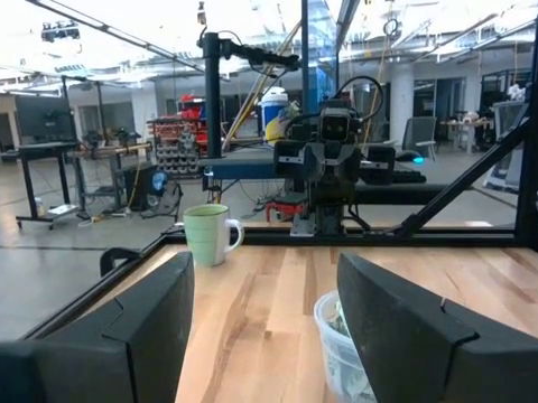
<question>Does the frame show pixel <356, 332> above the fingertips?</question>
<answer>No</answer>
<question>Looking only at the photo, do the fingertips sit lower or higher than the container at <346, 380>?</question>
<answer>Higher</answer>
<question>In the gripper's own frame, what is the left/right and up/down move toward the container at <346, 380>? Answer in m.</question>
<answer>Right: 0.08 m and down: 0.19 m</answer>
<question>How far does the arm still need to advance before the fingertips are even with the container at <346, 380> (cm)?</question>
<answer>14 cm</answer>
